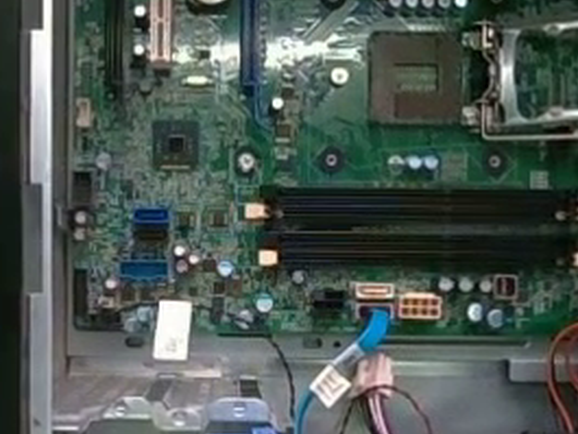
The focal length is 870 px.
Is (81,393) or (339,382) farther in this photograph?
(339,382)

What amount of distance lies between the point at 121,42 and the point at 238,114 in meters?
0.063

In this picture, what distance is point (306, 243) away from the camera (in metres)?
0.396

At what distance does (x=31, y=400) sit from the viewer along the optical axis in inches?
9.53

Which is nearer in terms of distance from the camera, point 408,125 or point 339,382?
point 339,382

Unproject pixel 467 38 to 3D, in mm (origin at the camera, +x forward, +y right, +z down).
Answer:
(413, 81, -81)

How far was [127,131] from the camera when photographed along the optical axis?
399 millimetres

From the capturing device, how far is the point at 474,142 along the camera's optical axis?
41.1 centimetres

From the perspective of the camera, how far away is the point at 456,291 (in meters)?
0.403

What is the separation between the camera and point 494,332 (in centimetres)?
40.7

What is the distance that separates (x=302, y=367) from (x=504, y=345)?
9.7 centimetres

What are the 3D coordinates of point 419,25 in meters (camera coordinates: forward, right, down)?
(0.413, 0.059, -0.087)

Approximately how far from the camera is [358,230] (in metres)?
0.401

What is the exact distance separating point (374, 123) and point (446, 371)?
122 millimetres

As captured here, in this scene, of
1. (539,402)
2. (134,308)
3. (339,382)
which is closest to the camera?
(339,382)

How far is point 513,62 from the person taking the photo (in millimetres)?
413

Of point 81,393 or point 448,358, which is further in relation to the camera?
point 448,358

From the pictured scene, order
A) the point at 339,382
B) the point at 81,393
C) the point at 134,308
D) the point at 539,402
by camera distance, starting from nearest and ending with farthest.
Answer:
the point at 81,393, the point at 339,382, the point at 134,308, the point at 539,402

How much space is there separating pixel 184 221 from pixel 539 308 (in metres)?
0.169

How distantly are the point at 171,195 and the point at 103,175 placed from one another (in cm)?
3.3

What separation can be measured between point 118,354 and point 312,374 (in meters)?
0.093

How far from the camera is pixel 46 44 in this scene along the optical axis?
251 mm

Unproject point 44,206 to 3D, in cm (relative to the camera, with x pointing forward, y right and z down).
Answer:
(24.6, -7.1, -0.3)
